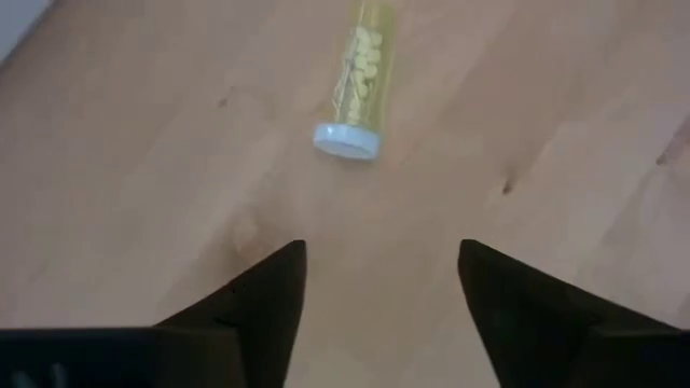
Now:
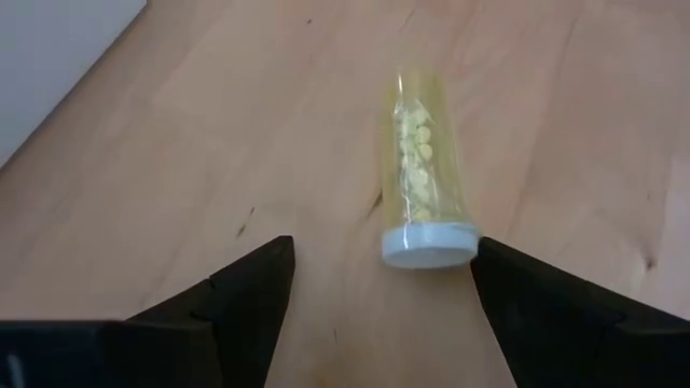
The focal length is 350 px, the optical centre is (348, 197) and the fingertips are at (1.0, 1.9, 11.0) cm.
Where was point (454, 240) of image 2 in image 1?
[361, 141]
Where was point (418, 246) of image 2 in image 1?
[333, 140]
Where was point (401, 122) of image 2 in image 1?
[360, 40]
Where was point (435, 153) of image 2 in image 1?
[377, 73]
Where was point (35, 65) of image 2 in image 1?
out of view
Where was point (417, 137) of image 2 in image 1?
[368, 57]
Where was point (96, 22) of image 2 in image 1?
out of view
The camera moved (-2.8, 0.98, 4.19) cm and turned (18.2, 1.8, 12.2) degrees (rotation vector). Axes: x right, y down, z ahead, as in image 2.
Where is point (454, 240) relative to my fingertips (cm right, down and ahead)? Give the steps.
Match in image 1: (361, 141)
Lens distortion: small
Corrected for the turn = (361, 141) rotated by (-18.2, -1.8, -12.2) degrees = (350, 252)
Parallax in x = 350 - 454 = -104 px
Pixels from centre = 350 - 348 = 2 px
Depth = (focal length * move right - pixels from centre * move ahead) / parallax = (350 * (-2.8) - 2 * 4.19) / (-104) = (-980 - 8.38) / (-104) = -988.38 / (-104) = 9.5 cm
Right of the camera = (x - centre x) * depth / focal length = (454 - 348) * 9.5 / 350 = 2.9 cm
Down from the camera = (y - centre y) * depth / focal length = (240 - 197) * 9.5 / 350 = 1.2 cm
From the fingertips = (right, down, depth) - fingertips = (2.9, 1.2, 9.5) - (1.0, 1.9, 11.0) = (1.9, -0.7, -1.5) cm
Would closing now pinch that exact spot? maybe
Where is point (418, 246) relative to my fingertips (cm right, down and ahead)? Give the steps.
Match in image 1: (333, 140)
Lens distortion: small
Corrected for the turn = (333, 140) rotated by (-18.2, -1.8, -12.2) degrees = (322, 257)
Parallax in x = 322 - 418 = -96 px
Pixels from centre = 322 - 348 = -26 px
Depth = (focal length * move right - pixels from centre * move ahead) / parallax = (350 * (-2.8) - (-26) * 4.19) / (-96) = (-980 - (-108.94)) / (-96) = -871.06 / (-96) = 9.1 cm
Right of the camera = (x - centre x) * depth / focal length = (418 - 348) * 9.1 / 350 = 1.8 cm
Down from the camera = (y - centre y) * depth / focal length = (246 - 197) * 9.1 / 350 = 1.3 cm
From the fingertips = (right, down, depth) - fingertips = (1.8, 1.3, 9.1) - (1.0, 1.9, 11.0) = (0.8, -0.6, -1.9) cm
Would closing now pinch that exact spot? maybe
